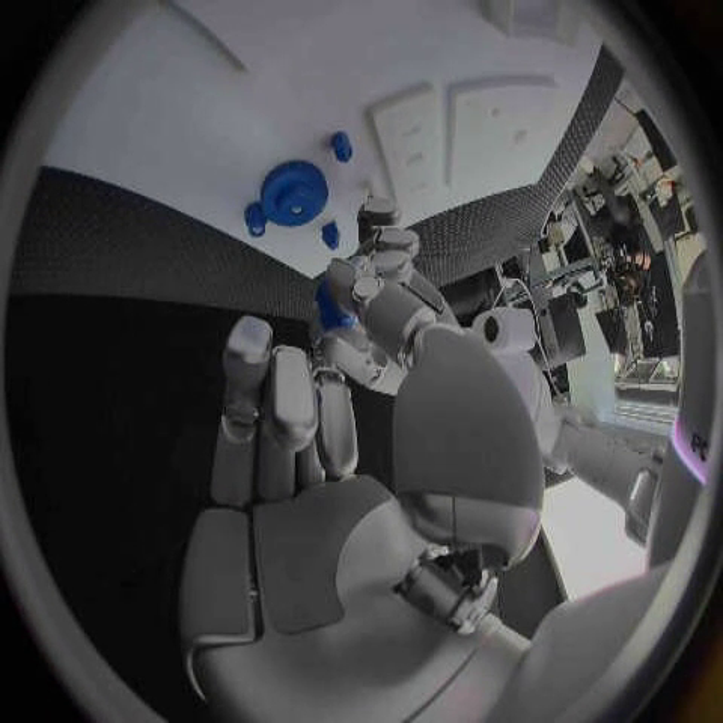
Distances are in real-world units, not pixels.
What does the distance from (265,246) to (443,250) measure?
1.058ft

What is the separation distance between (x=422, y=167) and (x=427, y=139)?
0.032 metres

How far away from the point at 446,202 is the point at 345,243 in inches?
5.62

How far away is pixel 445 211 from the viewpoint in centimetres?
24.0

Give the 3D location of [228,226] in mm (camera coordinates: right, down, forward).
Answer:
(-125, -104, 159)

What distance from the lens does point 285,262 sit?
0.258 m

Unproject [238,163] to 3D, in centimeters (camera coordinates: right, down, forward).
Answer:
(-8.7, -11.7, 10.9)

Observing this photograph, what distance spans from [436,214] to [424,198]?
0.050 metres

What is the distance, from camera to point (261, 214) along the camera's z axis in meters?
0.151

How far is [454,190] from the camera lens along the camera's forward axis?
7.79 inches

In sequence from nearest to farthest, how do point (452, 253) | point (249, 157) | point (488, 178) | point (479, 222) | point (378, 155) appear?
point (249, 157), point (378, 155), point (488, 178), point (479, 222), point (452, 253)

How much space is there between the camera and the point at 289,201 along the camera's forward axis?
14.0 centimetres

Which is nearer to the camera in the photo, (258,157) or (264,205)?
(258,157)

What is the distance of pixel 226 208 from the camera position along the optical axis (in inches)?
5.52

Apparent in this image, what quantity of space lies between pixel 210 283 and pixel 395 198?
0.256 meters

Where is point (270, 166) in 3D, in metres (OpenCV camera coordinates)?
(-0.067, -0.121, 0.124)

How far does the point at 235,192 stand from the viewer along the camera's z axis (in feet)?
0.427

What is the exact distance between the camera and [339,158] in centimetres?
12.3

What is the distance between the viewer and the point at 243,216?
158mm

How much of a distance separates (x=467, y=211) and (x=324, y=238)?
216 mm

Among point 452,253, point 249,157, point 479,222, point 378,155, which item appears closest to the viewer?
point 249,157

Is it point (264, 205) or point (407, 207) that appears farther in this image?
point (407, 207)

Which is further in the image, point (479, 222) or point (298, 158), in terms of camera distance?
point (479, 222)
